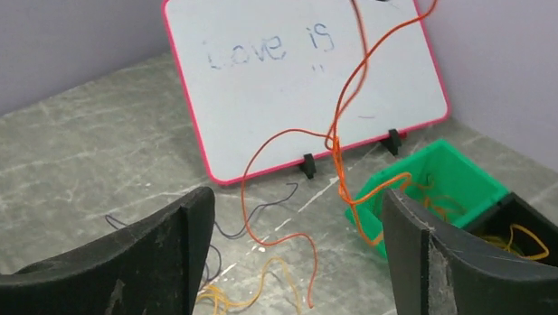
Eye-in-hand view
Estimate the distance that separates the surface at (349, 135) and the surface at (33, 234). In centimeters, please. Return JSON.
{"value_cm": 46.0}

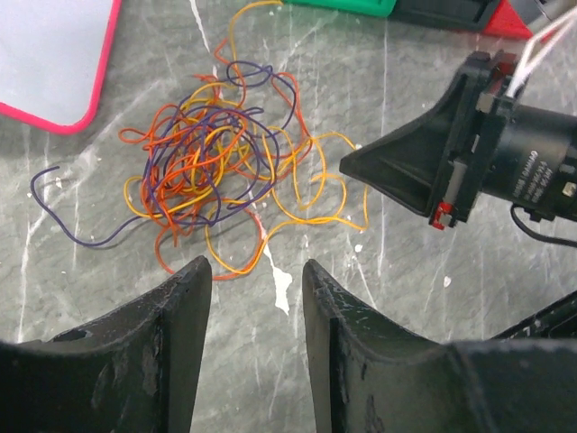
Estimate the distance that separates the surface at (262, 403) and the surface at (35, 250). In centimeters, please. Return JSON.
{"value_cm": 20.1}

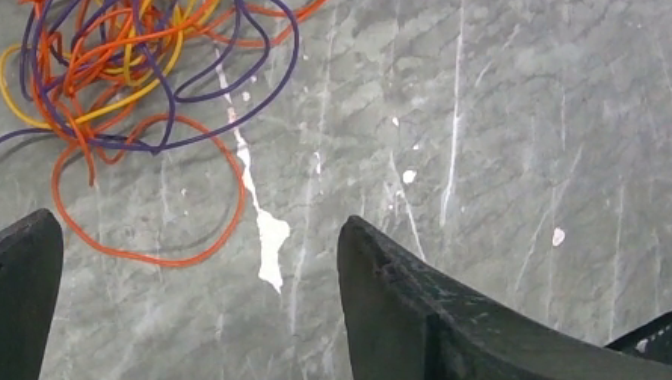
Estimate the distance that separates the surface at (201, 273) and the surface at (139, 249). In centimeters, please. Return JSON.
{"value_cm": 3.1}

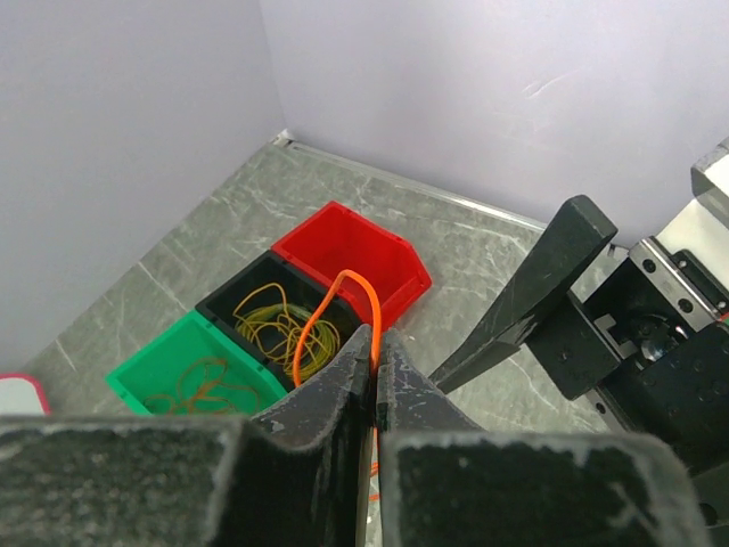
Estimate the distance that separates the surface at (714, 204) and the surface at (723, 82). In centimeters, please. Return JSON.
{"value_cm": 53.2}

